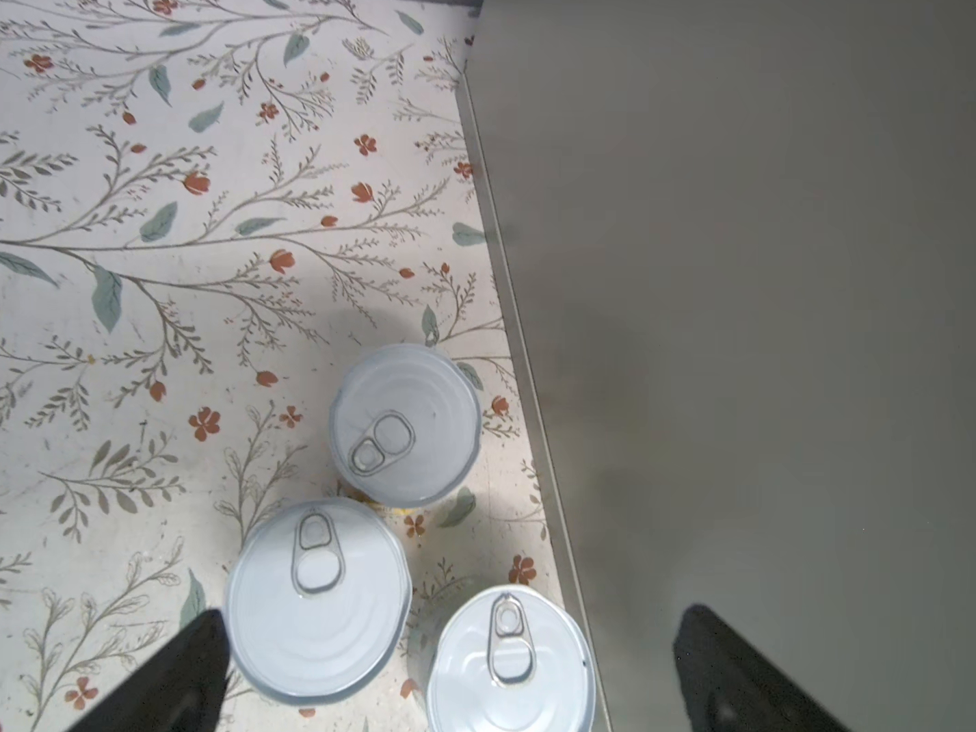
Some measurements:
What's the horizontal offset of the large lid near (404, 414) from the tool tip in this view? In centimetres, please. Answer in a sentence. The left-right offset of the large lid near (404, 414) with respect to the end effector is 2.1 centimeters to the left.
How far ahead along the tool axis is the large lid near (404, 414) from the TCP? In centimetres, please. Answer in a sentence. The approach depth from the fingertips to the large lid near (404, 414) is about 13.0 centimeters.
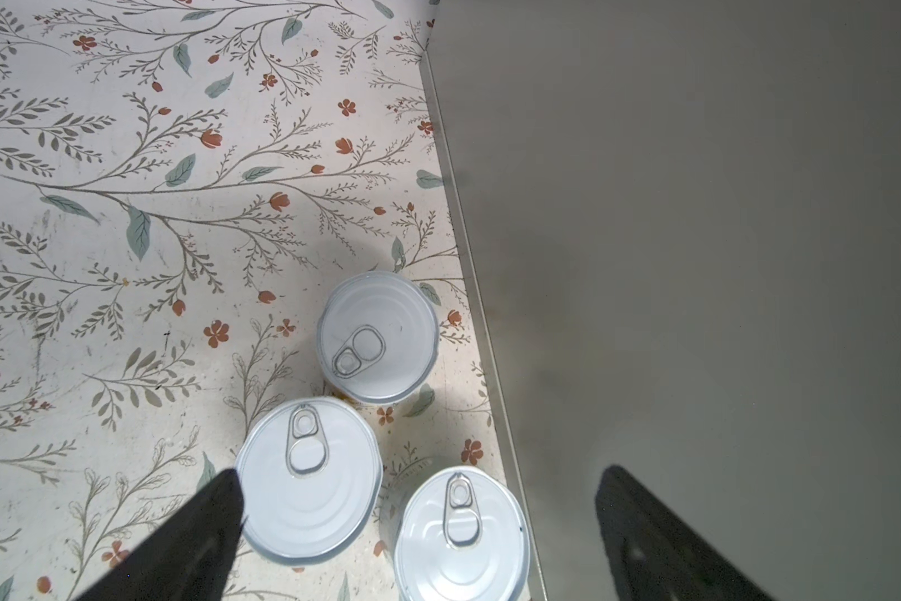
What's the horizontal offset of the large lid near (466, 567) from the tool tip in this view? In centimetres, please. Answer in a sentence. The left-right offset of the large lid near (466, 567) with respect to the end effector is 2.5 centimeters to the right.
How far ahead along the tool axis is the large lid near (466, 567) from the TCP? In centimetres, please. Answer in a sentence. The approach depth from the fingertips to the large lid near (466, 567) is about 5.0 centimeters.
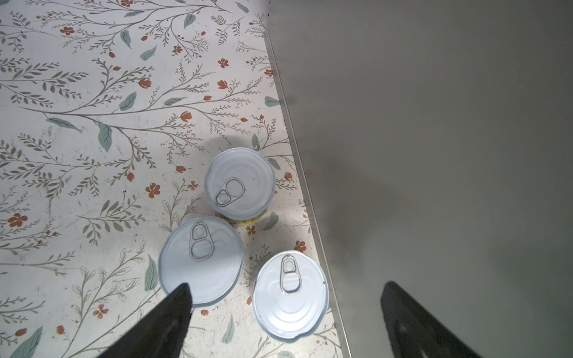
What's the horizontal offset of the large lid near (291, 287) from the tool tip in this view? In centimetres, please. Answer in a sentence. The left-right offset of the large lid near (291, 287) with respect to the end effector is 0.6 centimeters to the right.
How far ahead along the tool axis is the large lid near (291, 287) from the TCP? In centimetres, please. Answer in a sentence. The approach depth from the fingertips to the large lid near (291, 287) is about 6.9 centimeters.
